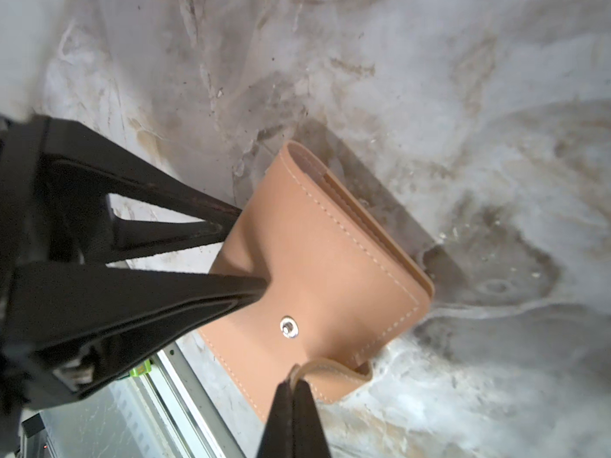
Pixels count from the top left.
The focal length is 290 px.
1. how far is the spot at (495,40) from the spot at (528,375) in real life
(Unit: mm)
94 millimetres
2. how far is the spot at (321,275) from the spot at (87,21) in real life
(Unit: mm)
240 millimetres
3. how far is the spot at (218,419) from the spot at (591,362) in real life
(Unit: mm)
197 millimetres
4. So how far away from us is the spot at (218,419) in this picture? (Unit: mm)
194 millimetres
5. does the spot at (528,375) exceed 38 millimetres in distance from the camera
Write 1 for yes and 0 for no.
1
